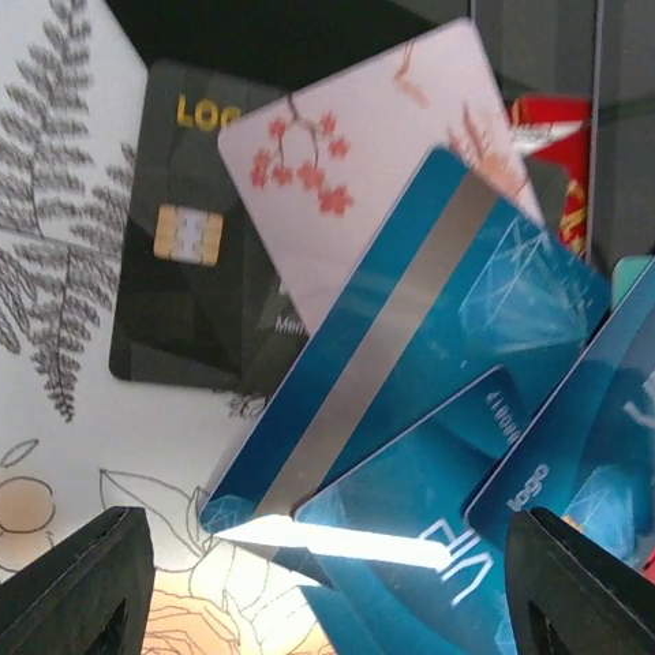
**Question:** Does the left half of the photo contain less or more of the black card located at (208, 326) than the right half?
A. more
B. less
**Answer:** A

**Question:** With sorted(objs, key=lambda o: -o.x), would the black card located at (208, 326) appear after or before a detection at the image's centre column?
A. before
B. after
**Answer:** B

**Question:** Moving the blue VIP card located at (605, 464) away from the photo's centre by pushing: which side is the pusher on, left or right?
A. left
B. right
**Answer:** A

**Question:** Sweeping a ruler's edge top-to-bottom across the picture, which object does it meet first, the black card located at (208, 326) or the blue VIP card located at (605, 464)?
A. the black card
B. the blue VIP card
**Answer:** A

